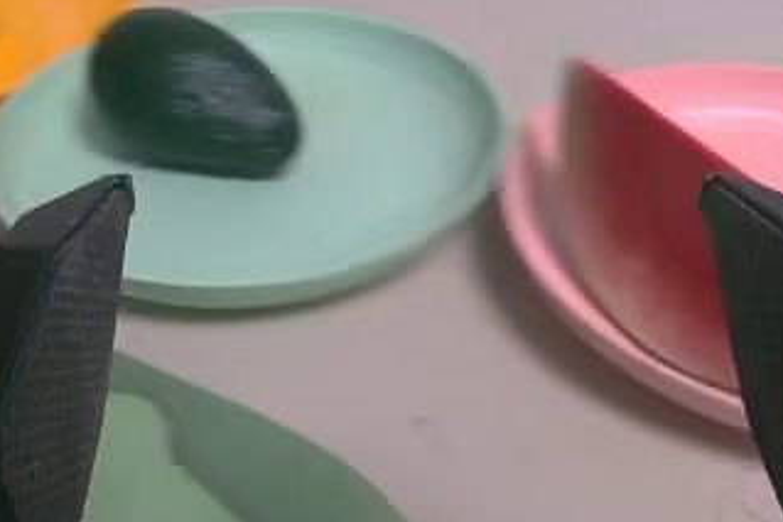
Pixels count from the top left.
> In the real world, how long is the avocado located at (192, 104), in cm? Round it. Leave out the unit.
8
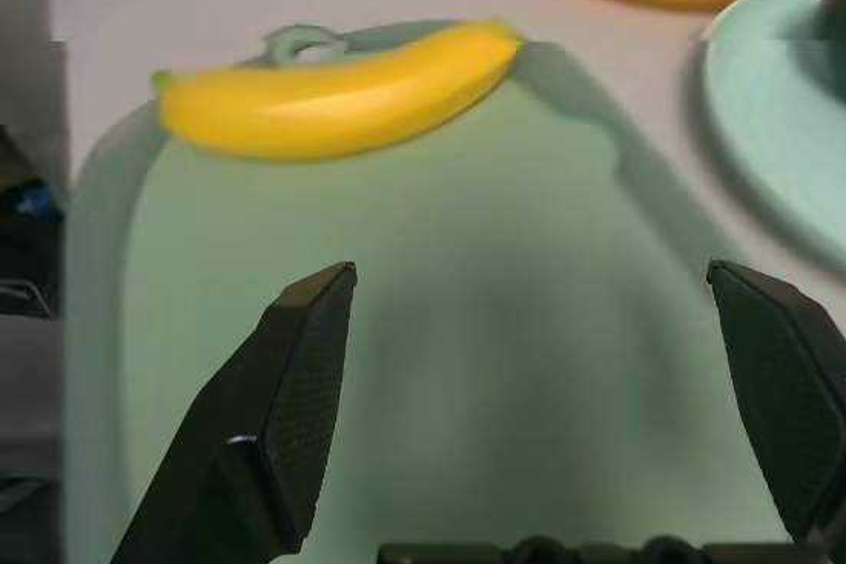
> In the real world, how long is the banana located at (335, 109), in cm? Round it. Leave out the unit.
14
